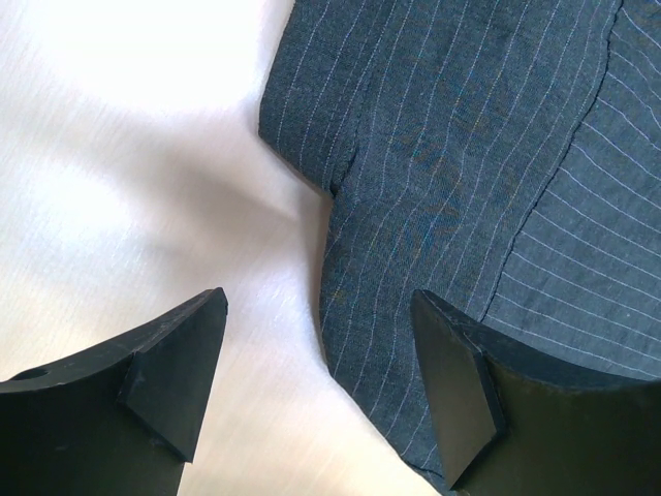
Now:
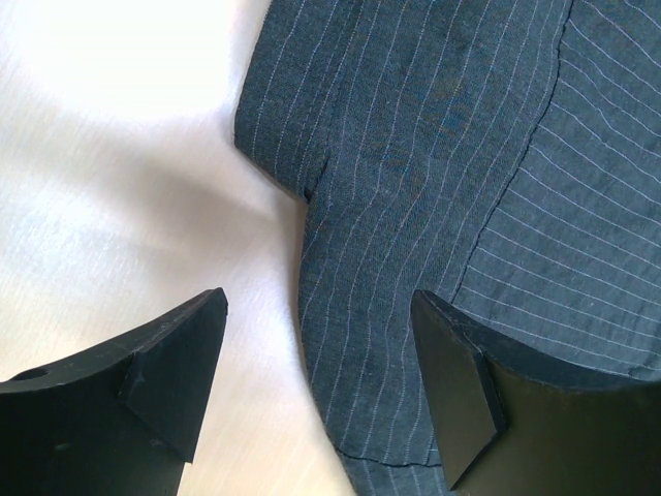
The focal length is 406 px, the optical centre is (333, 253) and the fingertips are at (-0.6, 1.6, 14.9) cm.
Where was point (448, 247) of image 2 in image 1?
[482, 251]
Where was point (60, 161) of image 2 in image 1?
[80, 147]
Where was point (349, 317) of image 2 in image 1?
[374, 322]
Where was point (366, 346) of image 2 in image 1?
[390, 354]
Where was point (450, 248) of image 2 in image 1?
[484, 252]
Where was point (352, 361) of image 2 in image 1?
[374, 368]
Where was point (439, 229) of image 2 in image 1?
[472, 232]
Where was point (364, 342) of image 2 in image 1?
[388, 350]
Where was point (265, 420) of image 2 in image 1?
[280, 420]
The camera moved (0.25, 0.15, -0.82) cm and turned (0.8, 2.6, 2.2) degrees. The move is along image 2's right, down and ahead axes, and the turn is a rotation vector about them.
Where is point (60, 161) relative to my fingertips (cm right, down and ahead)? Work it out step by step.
Match in image 1: (80, 147)
Lens distortion: small
With the camera's turn undone = (80, 147) rotated by (-0.8, -2.6, -2.2) degrees = (51, 160)
Parallax in x = 51 − 60 = -9 px, too small to triangulate
Depth ≈ 15.0 cm
Right of the camera ≈ -10.2 cm
Down from the camera ≈ -3.5 cm
From the fingertips = (right, down, depth) − fingertips = (-10.2, -3.5, 15.0) − (-0.6, 1.6, 14.9) = (-9.6, -5.1, 0.1) cm
Is that point where the fingertips would close? no
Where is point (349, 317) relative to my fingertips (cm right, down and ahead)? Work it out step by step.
Match in image 1: (374, 322)
Lens distortion: small
With the camera's turn undone = (374, 322) rotated by (-0.8, -2.6, -2.2) degrees = (358, 326)
Parallax in x = 358 − 349 = 9 px, too small to triangulate
Depth ≈ 19.7 cm
Right of the camera = (x − centre x) × depth / focal length = (349 − 333) × 19.7 / 406 = 0.8 cm
Down from the camera = (y − centre y) × depth / focal length = (317 − 253) × 19.7 / 406 = 3.1 cm
From the fingertips = (right, down, depth) − fingertips = (0.8, 3.1, 19.7) − (-0.6, 1.6, 14.9) = (1.4, 1.5, 4.8) cm
Is that point where the fingertips would close? no
